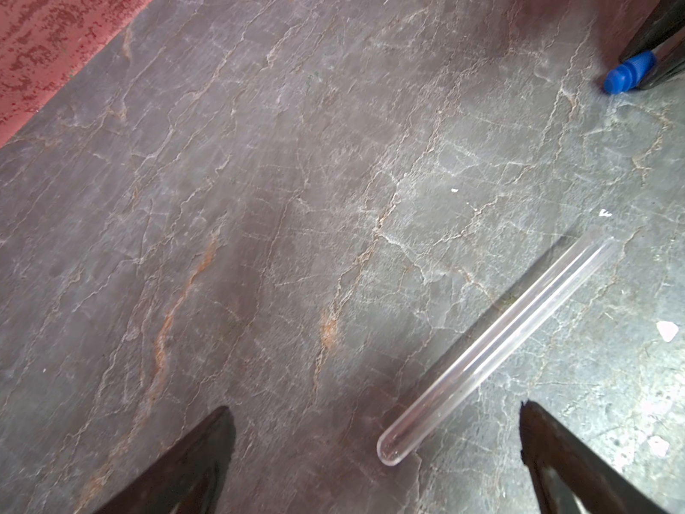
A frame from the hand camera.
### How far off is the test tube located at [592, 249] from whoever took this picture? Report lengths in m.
0.152 m

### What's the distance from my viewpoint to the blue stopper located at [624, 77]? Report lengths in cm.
16.3 cm

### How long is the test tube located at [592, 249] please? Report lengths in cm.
16.0 cm

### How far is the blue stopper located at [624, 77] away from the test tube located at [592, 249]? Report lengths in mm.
96 mm

